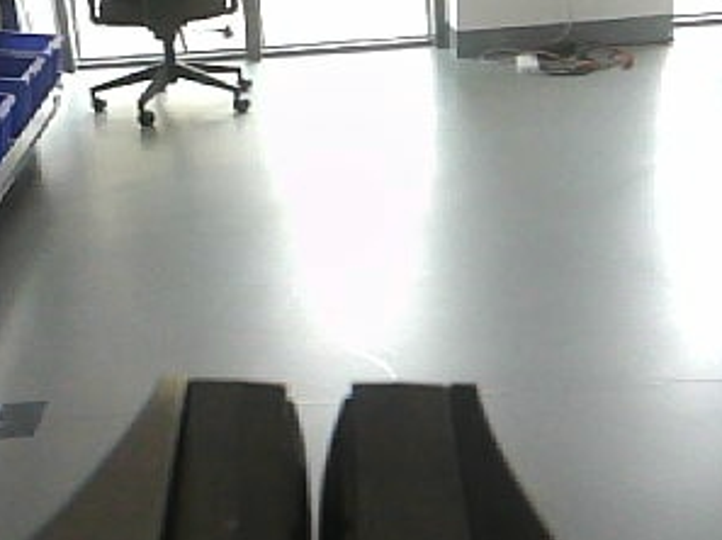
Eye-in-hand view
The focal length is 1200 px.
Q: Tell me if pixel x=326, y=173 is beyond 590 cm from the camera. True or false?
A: False.
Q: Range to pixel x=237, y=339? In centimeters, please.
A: 246.8 cm or so.
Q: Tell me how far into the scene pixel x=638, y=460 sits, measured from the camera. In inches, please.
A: Around 77.1 in.
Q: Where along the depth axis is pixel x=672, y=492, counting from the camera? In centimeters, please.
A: Close to 187.0 cm.
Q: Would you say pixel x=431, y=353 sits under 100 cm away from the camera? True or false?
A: False.
